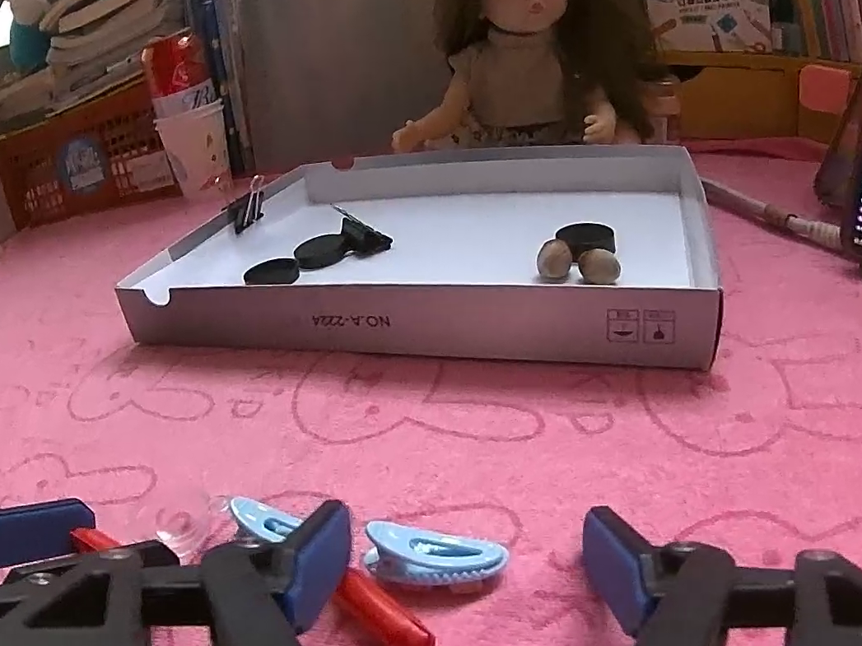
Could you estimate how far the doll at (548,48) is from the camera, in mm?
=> I'd estimate 446 mm.
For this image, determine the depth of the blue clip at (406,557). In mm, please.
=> It's 159 mm away.
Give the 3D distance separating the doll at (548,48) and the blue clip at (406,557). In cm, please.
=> Around 42.8 cm, point to point.
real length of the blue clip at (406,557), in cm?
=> It's about 3.5 cm long.
